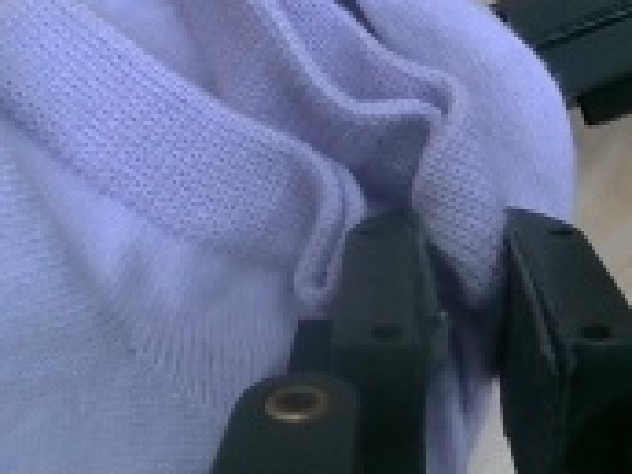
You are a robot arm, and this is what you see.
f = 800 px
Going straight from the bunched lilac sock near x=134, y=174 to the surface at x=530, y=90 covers 48 mm.
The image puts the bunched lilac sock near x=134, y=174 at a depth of 96 mm.
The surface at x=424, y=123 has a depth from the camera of 92 mm.
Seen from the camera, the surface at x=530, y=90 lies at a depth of 93 mm.
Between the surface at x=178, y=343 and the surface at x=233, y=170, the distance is 23 mm.
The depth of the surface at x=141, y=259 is 99 mm.
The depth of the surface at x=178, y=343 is 102 mm.
